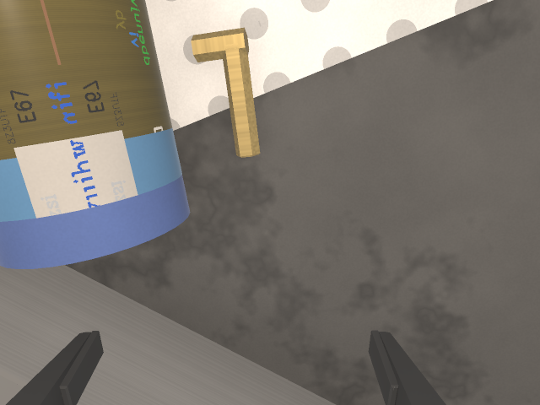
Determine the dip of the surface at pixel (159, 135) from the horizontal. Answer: ~81 deg.
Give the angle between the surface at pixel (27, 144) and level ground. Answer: ~12 deg.
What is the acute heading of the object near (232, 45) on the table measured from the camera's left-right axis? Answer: ~83 deg.
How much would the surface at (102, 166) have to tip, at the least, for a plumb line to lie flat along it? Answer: ~48 deg.
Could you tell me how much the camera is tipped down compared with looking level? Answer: ~72 deg.
